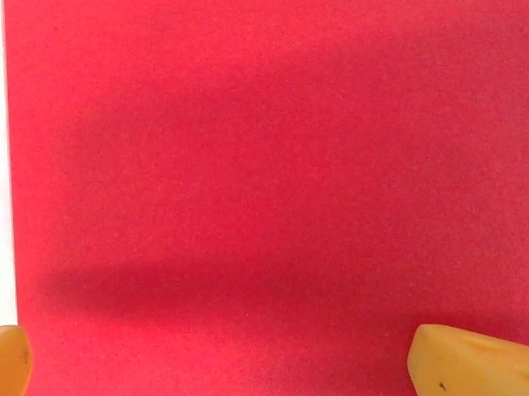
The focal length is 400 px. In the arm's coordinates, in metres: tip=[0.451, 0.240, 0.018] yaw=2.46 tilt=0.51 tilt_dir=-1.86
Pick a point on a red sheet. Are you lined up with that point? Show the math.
Red sheet: pixel (276, 150)
Going straight down, the gripper lands at: (228, 334)
Offset right in the image ≈ 0.013 m
Offset up in the image ≈ 0.046 m
Image right, in the arm's axes = (cos(yaw), sin(yaw)) = (cos(2.46), sin(2.46)) = (-0.777, 0.630)
Image up, in the arm's axes = (-sin(yaw), cos(yaw)) = (-0.630, -0.777)
Move = offset right × image right + offset up × image up = 0.013 × (-0.777, 0.630) + 0.046 × (-0.630, -0.777) = (-0.039, -0.028) m
Goal = tip + move = (0.451, 0.240) + (-0.039, -0.028) = (0.412, 0.212) m
Length of the move = √((-0.039)² + (-0.028)²) = 0.048 m
Lined up (within 0.02 m)? 0.048 ≥ 0.02, so no
